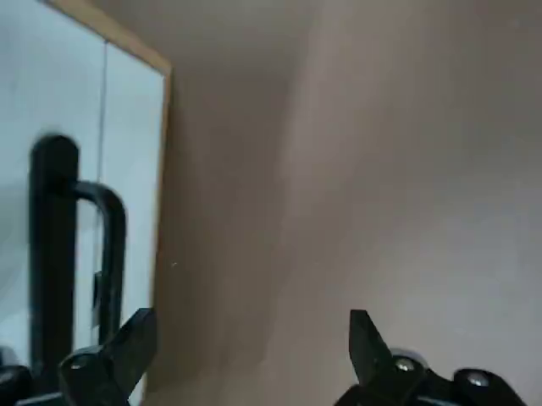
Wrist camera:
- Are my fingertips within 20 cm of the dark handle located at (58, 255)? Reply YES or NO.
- YES
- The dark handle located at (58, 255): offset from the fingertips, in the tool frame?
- 10.0 cm left, 2.5 cm up, 1.0 cm forward
